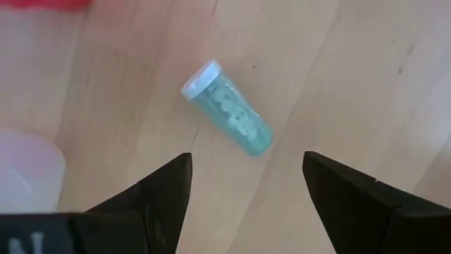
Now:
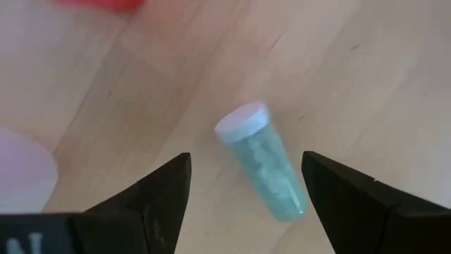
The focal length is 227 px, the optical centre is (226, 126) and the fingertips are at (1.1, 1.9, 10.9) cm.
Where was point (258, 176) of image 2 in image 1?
[229, 124]
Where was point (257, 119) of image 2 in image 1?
[211, 71]
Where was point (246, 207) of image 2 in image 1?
[226, 154]
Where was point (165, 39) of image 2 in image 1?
[121, 25]
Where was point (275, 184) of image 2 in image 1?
[245, 127]
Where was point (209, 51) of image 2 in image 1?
[161, 26]
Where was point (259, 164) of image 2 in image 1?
[227, 113]
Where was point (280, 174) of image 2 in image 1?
[248, 118]
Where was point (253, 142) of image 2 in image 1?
[217, 95]
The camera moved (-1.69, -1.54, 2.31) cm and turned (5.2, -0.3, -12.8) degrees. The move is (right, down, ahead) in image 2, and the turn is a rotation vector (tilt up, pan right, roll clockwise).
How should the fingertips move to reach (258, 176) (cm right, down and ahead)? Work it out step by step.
In image 1: (229, 124)
Lens distortion: small
Without the rotation = (229, 124) rotated by (-5.2, 0.3, 12.8) degrees = (228, 145)
Parallax in y = 145 - 176 = -31 px
Pixels from centre = 145 - 126 = 19 px
Depth = (focal length × move down - pixels from centre × move ahead) / parallax = (227 × (-1.54) - 19 × 2.31) / (-31) = (-349.58 - 43.89) / (-31) = -393.47 / (-31) = 12.7 cm
Right of the camera = (x - centre x) × depth / focal length = (258 - 226) × 12.7 / 227 = 1.8 cm
Down from the camera = (y - centre y) × depth / focal length = (176 - 126) × 12.7 / 227 = 2.8 cm
From the fingertips = (right, down, depth) - fingertips = (1.8, 2.8, 12.7) - (1.1, 1.9, 10.9) = (0.7, 0.9, 1.8) cm
Would the fingertips close on that exact spot? maybe
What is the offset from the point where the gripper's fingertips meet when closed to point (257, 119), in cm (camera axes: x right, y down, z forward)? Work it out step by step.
In image 1: (211, 71)
Lens distortion: small
Without the rotation = (211, 71) rotated by (-5.2, 0.3, 12.8) degrees = (223, 90)
Parallax in x = 223 - 257 = -34 px
Pixels from centre = 223 - 226 = -3 px
Depth = (focal length × move right - pixels from centre × move ahead) / parallax = (227 × (-1.69) - (-3) × 2.31) / (-34) = (-383.63 - (-6.93)) / (-34) = -376.7 / (-34) = 11.1 cm
Right of the camera = (x - centre x) × depth / focal length = (257 - 226) × 11.1 / 227 = 1.5 cm
Down from the camera = (y - centre y) × depth / focal length = (119 - 126) × 11.1 / 227 = -0.3 cm
From the fingertips = (right, down, depth) - fingertips = (1.5, -0.3, 11.1) - (1.1, 1.9, 10.9) = (0.4, -2.2, 0.2) cm
Would the fingertips close on that exact spot? no
